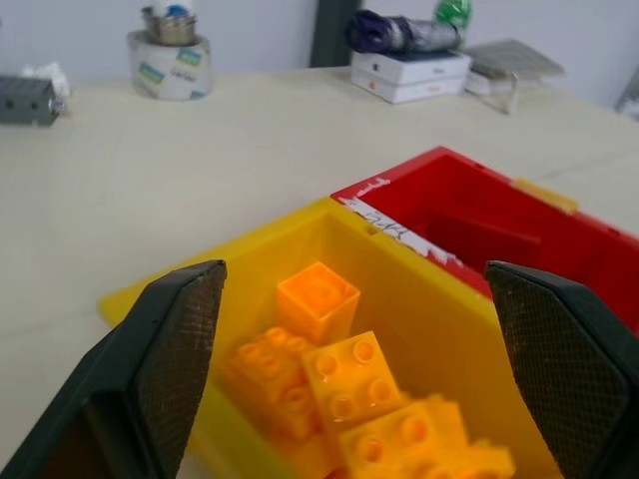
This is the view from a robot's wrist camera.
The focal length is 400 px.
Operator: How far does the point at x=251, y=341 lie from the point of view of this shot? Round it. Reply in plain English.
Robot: The range from the camera to the point at x=251, y=341 is 20 cm.
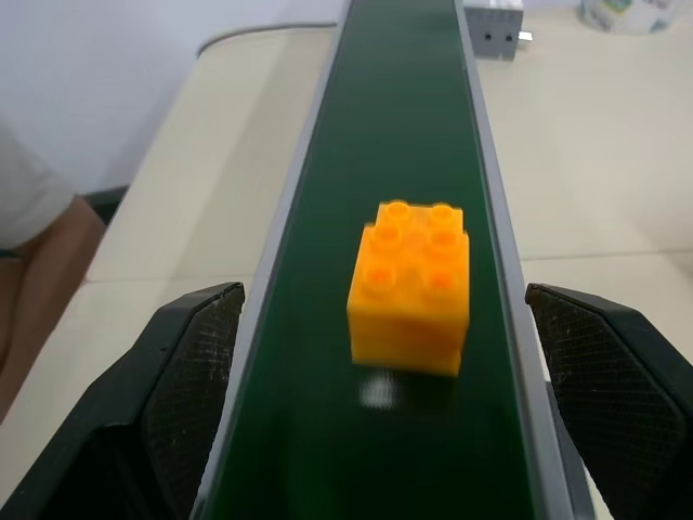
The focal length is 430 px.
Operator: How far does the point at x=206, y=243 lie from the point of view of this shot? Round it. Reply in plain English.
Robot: The range from the camera to the point at x=206, y=243 is 28 cm.
